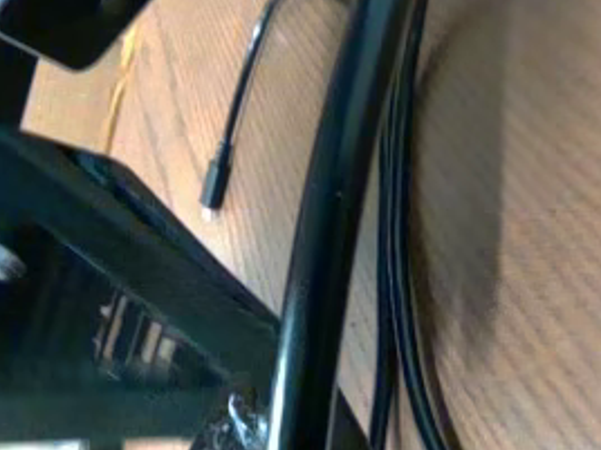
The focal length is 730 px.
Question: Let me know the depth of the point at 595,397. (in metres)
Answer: Approximately 0.116 metres.

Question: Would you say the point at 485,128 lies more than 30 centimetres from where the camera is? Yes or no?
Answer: no

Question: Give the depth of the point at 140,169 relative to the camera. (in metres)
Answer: Approximately 0.544 metres.

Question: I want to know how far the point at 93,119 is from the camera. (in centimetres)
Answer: Close to 77.3 centimetres.

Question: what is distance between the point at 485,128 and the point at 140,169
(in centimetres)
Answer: approx 42.4 centimetres

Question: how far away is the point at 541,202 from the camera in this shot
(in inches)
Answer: Close to 5.2 inches.

